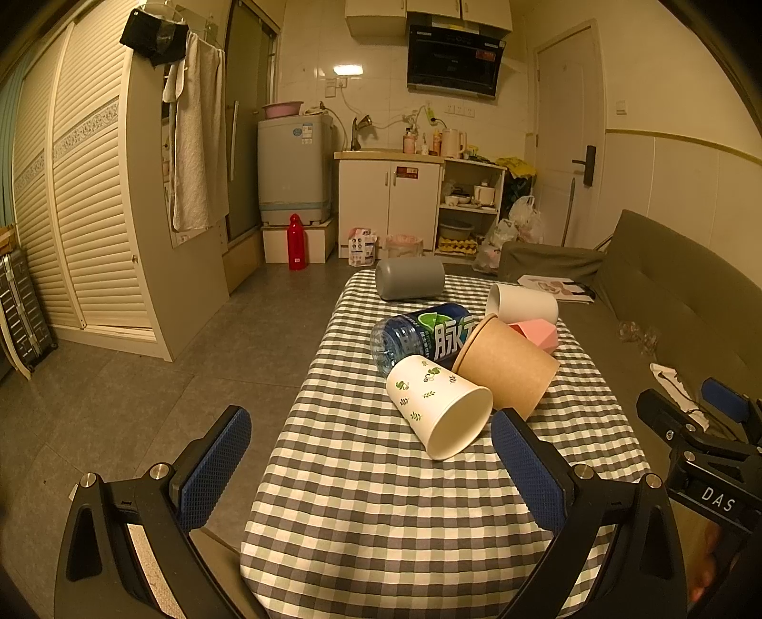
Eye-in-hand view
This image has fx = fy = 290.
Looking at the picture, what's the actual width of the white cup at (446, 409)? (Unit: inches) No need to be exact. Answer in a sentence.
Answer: The true width of the white cup at (446, 409) is 2in.
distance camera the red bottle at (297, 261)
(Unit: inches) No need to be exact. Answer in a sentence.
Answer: The red bottle at (297, 261) sits 76in from the camera.
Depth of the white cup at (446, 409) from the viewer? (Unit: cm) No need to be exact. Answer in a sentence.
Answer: Looking through the camera, the white cup at (446, 409) is about 20cm away.
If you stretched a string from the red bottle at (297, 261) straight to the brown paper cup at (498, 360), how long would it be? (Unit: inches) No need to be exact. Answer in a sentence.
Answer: As the crow flies, the red bottle at (297, 261) to the brown paper cup at (498, 360) is 73in.
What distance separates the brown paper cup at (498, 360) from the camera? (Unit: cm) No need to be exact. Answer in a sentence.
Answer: Seen from the camera, the brown paper cup at (498, 360) lies at a depth of 23cm.
